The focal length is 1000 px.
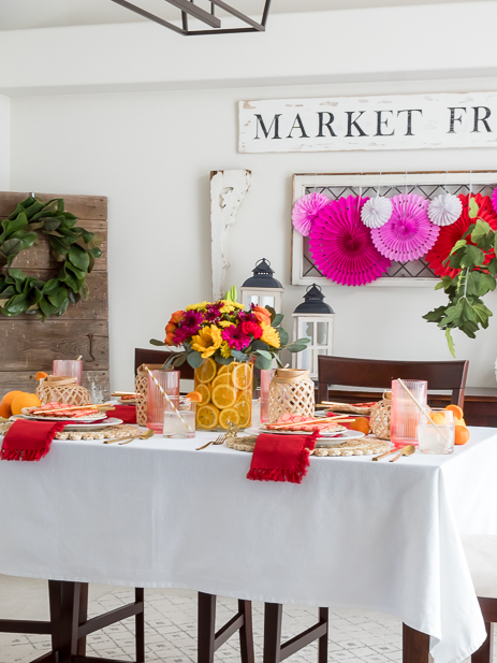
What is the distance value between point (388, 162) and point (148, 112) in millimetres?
1177

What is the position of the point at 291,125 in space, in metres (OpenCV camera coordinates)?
(0.19, -0.92, 4.60)

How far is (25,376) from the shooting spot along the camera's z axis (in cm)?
469

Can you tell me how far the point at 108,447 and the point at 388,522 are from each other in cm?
67

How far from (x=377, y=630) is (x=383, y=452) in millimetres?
1856

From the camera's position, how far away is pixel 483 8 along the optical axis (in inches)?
165

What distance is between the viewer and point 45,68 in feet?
15.6

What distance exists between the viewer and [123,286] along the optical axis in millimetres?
4883

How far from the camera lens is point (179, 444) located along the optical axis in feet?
7.67

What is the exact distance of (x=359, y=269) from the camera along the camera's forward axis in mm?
4456

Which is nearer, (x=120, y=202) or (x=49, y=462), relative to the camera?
(x=49, y=462)

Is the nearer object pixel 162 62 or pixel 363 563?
pixel 363 563

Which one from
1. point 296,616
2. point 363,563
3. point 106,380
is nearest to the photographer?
point 363,563

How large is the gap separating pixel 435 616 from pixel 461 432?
0.52 meters

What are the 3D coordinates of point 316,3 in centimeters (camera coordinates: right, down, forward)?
(30, -147, 462)

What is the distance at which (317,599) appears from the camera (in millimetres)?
2135

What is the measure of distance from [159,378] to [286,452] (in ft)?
1.61

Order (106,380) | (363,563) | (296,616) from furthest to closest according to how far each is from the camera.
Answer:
1. (106,380)
2. (296,616)
3. (363,563)

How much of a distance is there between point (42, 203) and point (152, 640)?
2136 mm

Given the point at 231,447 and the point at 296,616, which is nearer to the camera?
the point at 231,447

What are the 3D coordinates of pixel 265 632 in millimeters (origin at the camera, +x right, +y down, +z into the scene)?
(44, 778, 2549)

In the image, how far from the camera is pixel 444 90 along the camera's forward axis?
4409 millimetres

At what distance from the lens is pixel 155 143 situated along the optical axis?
4.83 meters
